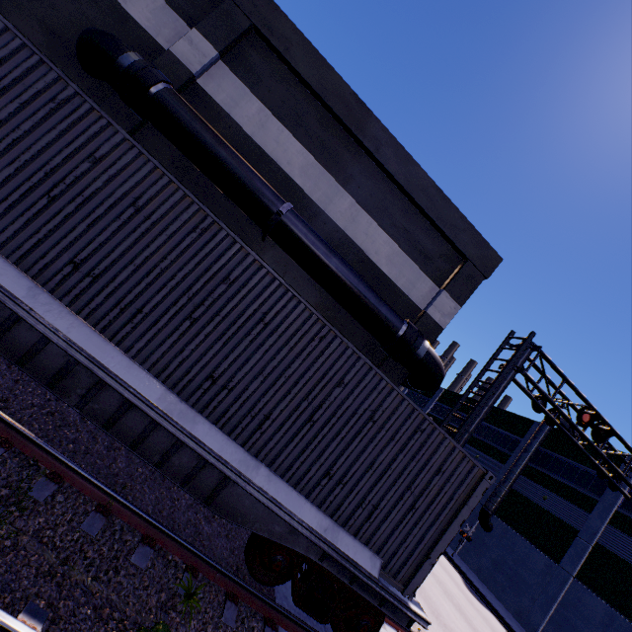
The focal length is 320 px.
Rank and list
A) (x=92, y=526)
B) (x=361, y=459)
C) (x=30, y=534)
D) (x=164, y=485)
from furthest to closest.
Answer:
1. (x=164, y=485)
2. (x=361, y=459)
3. (x=92, y=526)
4. (x=30, y=534)

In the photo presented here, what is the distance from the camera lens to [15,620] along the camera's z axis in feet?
8.34

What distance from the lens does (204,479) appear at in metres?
4.77

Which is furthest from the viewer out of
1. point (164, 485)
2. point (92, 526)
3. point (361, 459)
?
point (164, 485)

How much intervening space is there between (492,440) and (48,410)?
39892mm

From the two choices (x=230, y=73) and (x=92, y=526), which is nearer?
(x=92, y=526)

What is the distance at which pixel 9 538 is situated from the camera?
11.1 ft

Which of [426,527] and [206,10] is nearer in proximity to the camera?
[426,527]

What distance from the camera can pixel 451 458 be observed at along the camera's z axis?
5.80m

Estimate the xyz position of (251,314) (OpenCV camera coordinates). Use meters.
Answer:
(-1.03, -0.02, 5.01)

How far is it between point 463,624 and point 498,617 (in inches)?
394

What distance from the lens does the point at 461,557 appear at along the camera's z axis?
28.5 m

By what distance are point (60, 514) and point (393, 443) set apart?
190 inches

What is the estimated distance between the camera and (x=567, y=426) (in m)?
30.1

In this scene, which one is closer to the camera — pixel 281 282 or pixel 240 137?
pixel 281 282

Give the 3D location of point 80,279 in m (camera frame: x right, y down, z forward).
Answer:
(-3.35, -0.51, 4.49)

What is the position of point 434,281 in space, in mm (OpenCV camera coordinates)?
(4134, -1194, 11070)

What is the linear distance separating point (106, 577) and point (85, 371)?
8.31 ft

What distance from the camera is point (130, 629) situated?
138 inches

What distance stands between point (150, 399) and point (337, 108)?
10002 mm

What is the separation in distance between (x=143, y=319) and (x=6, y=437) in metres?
2.21

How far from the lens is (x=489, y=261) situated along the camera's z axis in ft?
37.0

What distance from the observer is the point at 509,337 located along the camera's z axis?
10805mm
